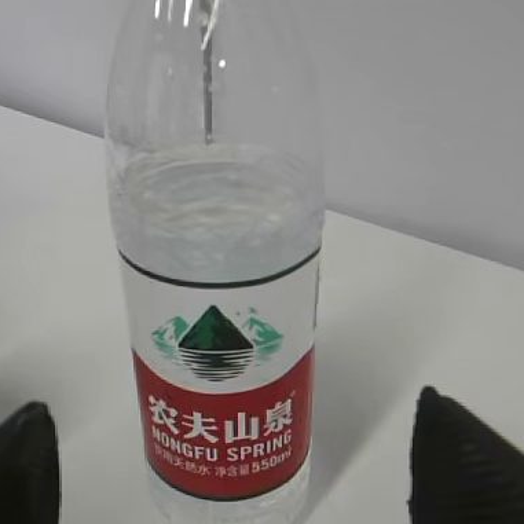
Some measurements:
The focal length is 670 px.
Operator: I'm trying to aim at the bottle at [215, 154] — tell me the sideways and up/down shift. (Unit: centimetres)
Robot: left by 0.3 / up by 3.5
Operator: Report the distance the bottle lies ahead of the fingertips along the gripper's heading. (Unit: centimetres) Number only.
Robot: 7.6
